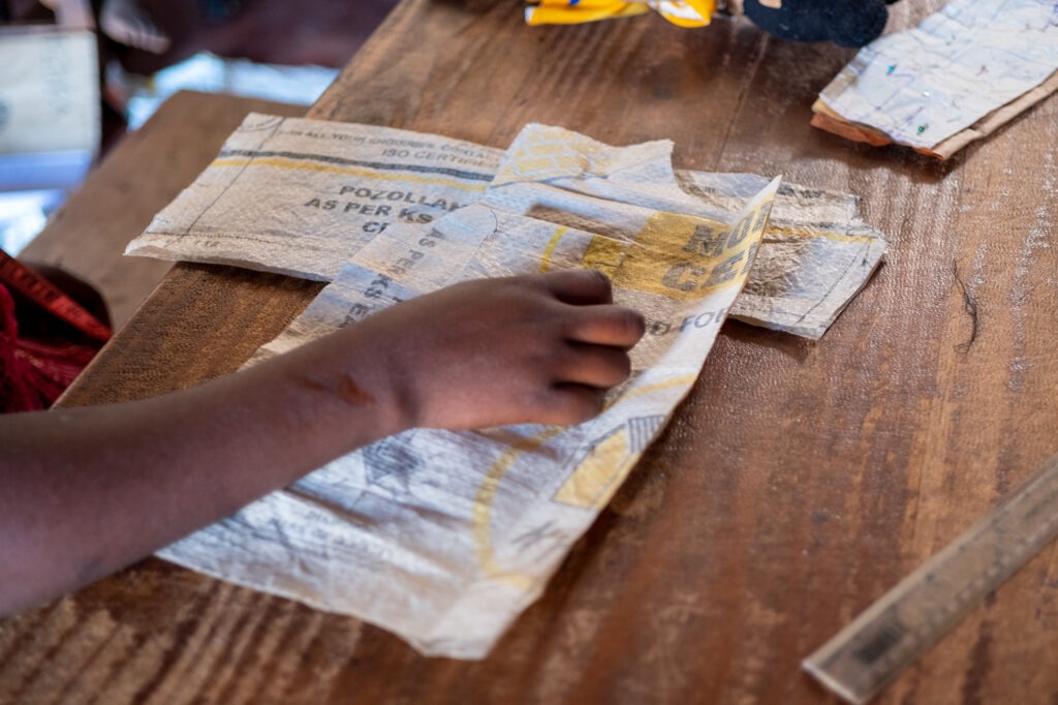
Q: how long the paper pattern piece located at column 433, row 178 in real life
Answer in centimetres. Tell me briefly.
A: I'd put the paper pattern piece located at column 433, row 178 at 34.0cm.
